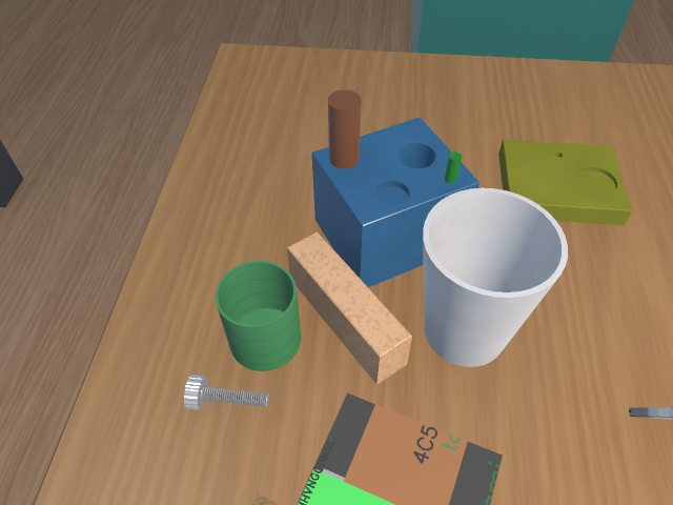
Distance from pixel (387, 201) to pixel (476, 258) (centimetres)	6.4
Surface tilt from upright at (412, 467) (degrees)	90
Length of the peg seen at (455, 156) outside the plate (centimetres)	1.9
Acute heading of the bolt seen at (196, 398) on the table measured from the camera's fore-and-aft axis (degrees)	83
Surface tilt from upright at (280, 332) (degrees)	0
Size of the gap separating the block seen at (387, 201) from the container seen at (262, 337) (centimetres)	4.7
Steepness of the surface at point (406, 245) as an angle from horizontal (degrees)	90
